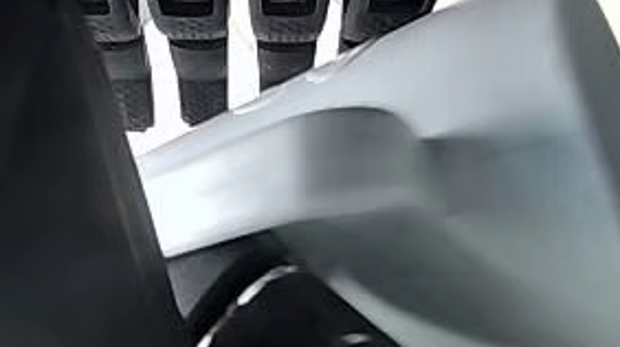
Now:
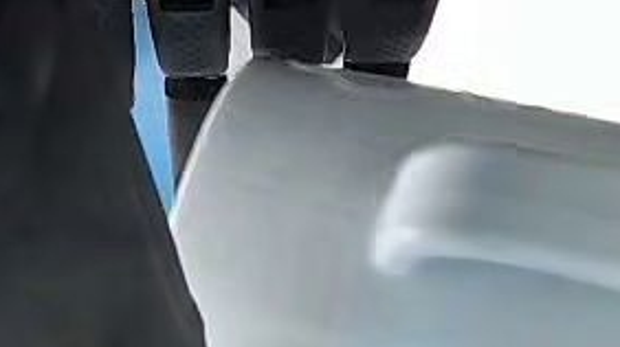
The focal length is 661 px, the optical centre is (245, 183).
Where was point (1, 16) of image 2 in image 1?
on the gripper
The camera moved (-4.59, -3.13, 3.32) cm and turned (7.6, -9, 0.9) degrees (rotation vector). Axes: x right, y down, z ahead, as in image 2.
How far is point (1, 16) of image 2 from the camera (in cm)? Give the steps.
Same point in image 1: it moves with the camera, so can't triangulate
Depth ≈ 4.7 cm
